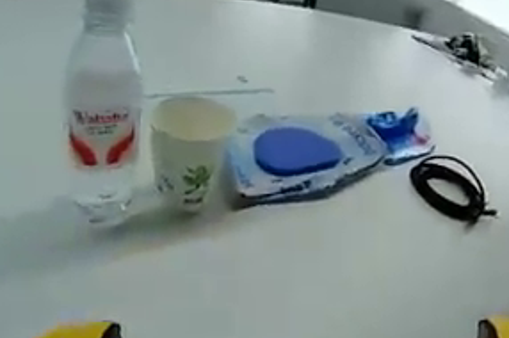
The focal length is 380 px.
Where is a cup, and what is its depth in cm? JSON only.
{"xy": [175, 139], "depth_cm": 25.5}
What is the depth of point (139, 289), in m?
0.234
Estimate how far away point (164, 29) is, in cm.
66.7
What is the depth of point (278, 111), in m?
0.512
